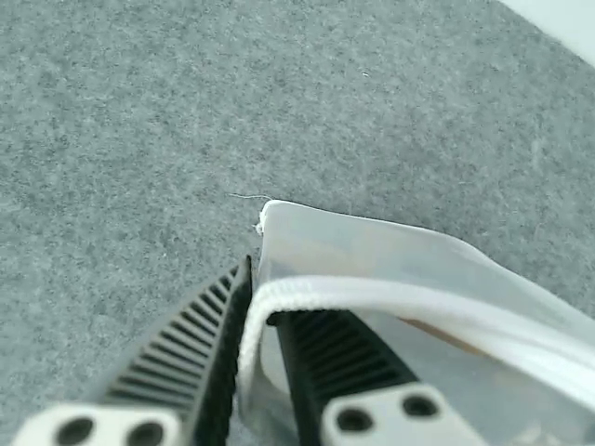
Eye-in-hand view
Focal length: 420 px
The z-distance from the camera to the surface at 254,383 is 115 mm.
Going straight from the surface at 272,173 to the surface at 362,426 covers 258 mm.
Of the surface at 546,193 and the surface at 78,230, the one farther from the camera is the surface at 546,193.
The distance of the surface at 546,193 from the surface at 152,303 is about 324 mm.
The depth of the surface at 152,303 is 283 mm.
